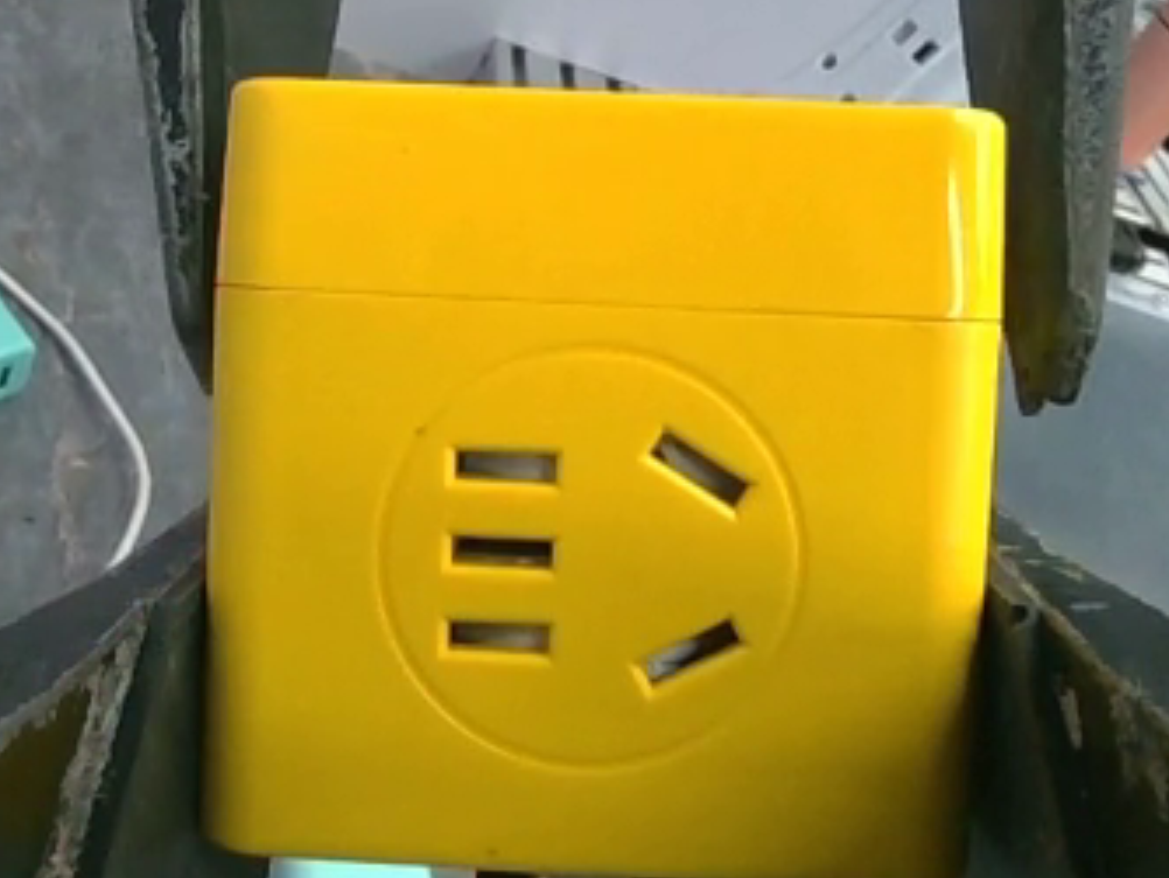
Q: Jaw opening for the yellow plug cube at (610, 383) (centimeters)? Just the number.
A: 5.8
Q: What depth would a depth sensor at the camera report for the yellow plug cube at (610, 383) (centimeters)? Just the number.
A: 10.0
